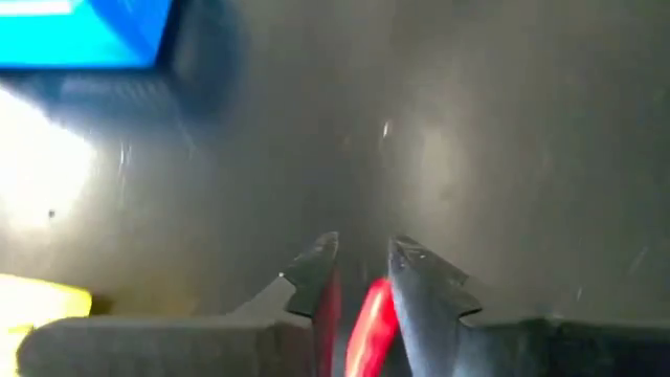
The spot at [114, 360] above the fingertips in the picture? No.
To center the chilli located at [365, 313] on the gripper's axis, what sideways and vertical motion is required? Right 0.001 m / down 0.033 m.
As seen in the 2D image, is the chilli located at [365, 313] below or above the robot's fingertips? Below.
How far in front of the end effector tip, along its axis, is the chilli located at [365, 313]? 0.009 m.
